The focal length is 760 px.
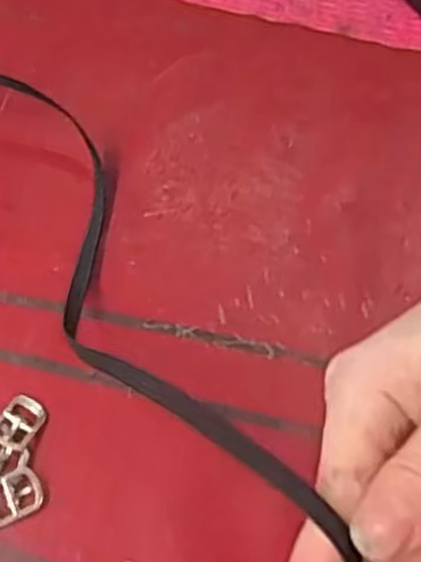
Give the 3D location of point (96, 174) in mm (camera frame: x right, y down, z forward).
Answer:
(-49, -46, 329)

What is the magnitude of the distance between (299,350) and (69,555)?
10.9 centimetres

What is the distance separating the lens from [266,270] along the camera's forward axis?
323mm

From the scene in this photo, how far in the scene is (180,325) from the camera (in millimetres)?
306

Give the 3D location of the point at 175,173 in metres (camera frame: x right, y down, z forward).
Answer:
(-0.015, -0.048, 0.344)

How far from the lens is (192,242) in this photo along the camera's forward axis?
12.84 inches

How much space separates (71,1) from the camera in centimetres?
38.8

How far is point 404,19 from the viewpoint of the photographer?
1.396 feet

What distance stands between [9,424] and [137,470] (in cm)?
4.7

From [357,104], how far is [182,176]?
0.093m

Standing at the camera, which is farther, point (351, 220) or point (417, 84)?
point (417, 84)

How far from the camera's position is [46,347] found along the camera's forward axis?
29.5cm

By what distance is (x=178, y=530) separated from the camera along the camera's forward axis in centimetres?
27.2

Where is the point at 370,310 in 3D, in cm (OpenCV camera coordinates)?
(6.1, 0.9, 31.8)

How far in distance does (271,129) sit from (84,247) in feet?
0.343

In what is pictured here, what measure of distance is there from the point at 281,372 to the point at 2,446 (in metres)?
0.105

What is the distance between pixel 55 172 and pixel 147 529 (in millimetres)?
149

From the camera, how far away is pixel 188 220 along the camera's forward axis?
0.332 meters

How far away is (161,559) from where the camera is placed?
10.58 inches
